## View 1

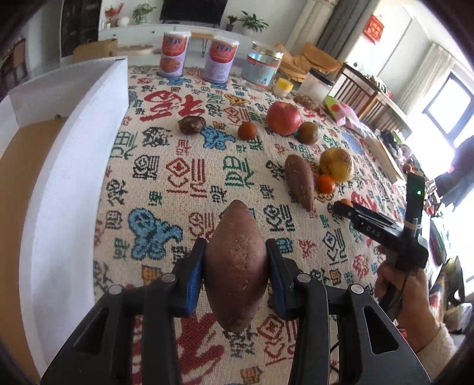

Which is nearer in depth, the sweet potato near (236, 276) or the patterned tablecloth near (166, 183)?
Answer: The sweet potato
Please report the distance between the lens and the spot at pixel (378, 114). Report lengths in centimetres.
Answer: Around 218.8 cm
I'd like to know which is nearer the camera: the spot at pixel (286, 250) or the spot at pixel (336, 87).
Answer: The spot at pixel (286, 250)
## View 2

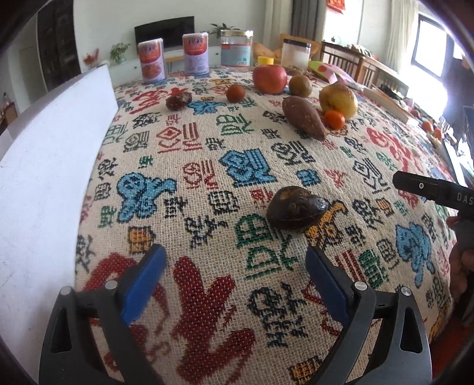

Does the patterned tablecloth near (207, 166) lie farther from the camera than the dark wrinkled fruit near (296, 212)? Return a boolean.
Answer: True
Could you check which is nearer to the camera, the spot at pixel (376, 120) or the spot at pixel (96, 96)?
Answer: The spot at pixel (96, 96)
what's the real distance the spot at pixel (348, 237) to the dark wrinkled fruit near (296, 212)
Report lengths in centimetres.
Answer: Around 5.8 cm
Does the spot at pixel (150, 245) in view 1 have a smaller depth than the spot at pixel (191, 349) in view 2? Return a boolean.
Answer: False
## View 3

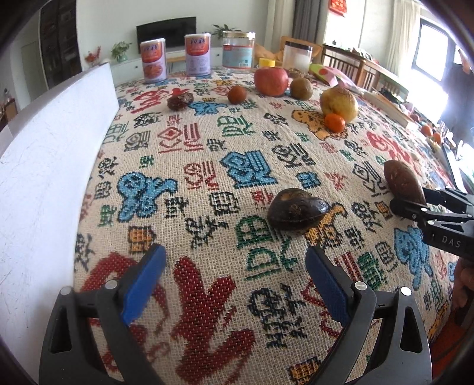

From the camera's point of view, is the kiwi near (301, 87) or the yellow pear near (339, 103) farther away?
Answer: The kiwi
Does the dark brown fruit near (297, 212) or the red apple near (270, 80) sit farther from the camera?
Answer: The red apple
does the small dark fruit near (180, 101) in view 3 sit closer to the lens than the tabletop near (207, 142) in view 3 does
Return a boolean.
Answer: False
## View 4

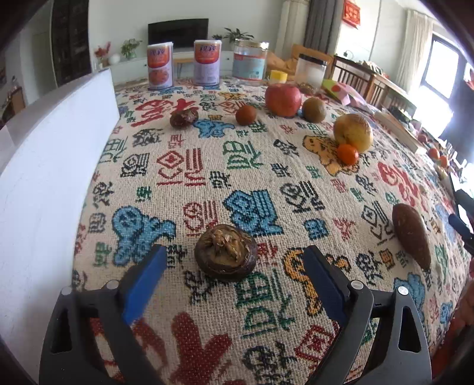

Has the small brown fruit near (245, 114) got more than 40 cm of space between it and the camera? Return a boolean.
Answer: False
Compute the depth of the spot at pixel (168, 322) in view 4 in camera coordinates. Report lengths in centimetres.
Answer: Around 9.4 cm
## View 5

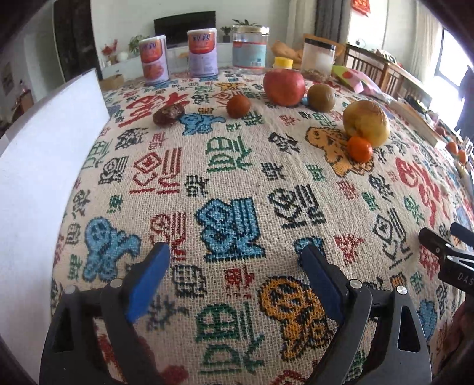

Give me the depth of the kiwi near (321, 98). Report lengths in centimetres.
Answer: Around 22.7 cm
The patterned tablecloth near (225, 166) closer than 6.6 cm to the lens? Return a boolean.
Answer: False
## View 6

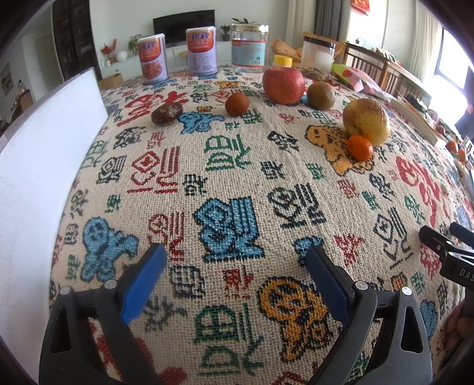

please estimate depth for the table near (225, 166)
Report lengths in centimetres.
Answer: Around 16.3 cm
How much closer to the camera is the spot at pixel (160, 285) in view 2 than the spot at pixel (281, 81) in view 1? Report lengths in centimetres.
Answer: 32.1 cm
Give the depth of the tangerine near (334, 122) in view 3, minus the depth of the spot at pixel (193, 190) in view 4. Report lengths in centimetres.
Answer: 5.3 cm
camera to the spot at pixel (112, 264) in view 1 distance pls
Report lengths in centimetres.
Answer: Around 14.4 cm
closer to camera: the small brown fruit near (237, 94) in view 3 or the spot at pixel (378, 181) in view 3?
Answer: The spot at pixel (378, 181) in view 3
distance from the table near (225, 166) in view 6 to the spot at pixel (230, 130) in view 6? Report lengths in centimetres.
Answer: Around 5.9 cm
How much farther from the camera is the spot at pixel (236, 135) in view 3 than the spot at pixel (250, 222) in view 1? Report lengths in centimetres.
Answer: 9.6 cm
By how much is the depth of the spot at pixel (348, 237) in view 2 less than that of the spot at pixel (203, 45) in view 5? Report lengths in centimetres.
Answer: 15.5 cm
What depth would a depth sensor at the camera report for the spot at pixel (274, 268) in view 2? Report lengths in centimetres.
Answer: Around 11.1 cm
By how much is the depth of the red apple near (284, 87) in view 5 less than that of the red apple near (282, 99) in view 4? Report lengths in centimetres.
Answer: 4.4 cm
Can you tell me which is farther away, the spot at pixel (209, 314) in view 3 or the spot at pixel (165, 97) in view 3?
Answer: The spot at pixel (165, 97) in view 3
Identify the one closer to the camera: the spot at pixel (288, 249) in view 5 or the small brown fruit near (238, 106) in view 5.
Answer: The spot at pixel (288, 249) in view 5
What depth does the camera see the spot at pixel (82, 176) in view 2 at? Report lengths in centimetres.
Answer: Around 13.9 cm
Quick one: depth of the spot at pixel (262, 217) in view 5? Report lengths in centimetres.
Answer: Around 13.3 cm
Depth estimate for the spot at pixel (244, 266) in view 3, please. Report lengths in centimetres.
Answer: Around 11.3 cm
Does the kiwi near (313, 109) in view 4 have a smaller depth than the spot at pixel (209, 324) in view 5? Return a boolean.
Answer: False
